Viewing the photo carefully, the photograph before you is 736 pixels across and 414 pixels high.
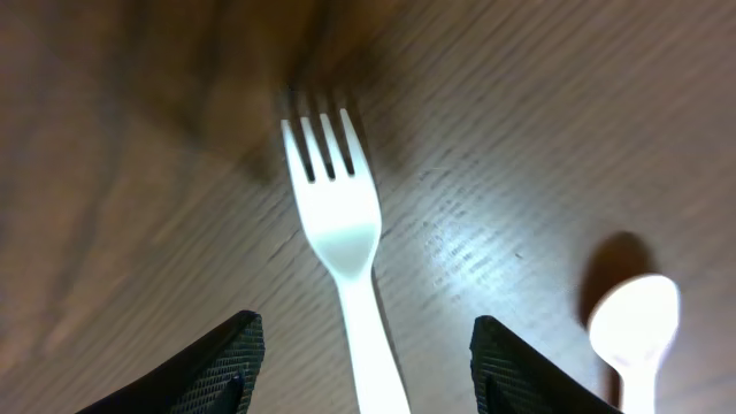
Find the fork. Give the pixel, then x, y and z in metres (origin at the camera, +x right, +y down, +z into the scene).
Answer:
[337,235], at (-0.009, 0.010, 0.122)

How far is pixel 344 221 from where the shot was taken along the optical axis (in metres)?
0.120

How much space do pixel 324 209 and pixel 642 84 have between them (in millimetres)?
102

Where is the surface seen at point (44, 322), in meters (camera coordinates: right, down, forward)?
(-0.124, 0.046, 0.143)

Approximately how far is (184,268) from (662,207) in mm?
171

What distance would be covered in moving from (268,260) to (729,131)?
6.19 inches

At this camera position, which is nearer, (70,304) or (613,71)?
(613,71)

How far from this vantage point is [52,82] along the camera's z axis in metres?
0.103

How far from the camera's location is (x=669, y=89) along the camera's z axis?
11.0 centimetres

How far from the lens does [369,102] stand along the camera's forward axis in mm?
109

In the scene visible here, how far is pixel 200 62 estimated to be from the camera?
102 mm

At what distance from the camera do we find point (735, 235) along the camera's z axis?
0.136 m

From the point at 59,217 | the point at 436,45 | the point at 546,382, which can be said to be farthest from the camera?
the point at 59,217

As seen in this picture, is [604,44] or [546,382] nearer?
[546,382]

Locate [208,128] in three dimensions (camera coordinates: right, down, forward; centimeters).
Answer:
(-4.7, -2.3, 11.1)

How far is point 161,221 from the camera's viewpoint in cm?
12.5

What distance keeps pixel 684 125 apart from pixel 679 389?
138mm

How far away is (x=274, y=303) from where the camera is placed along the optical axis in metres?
0.143
